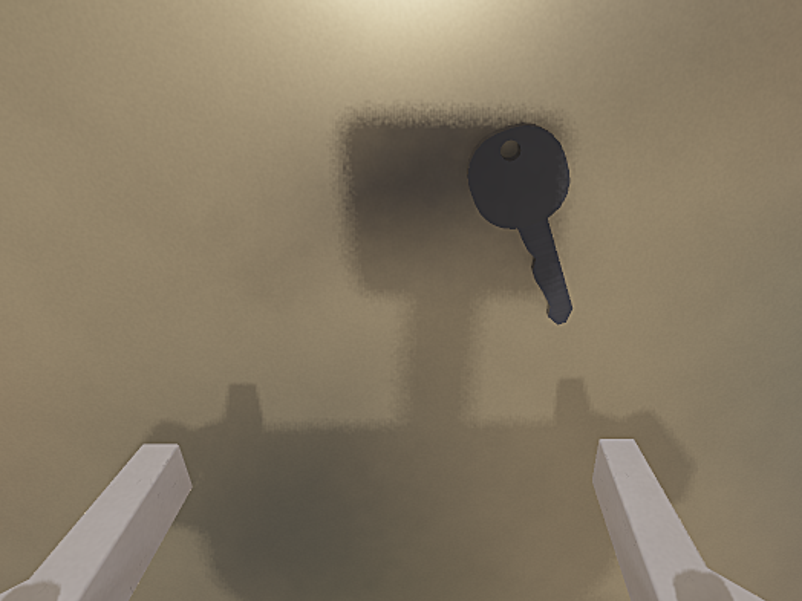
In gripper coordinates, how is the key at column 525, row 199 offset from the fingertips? right by 1.0 in, up by 1.4 in, forward by 1.5 in
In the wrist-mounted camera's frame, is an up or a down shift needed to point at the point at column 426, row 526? down
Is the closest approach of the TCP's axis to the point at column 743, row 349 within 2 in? no
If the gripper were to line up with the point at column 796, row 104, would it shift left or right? right
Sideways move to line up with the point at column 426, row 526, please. right by 0.1 in
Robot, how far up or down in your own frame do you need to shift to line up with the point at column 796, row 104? up by 2.1 in
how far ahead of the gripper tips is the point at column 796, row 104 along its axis 1.7 in
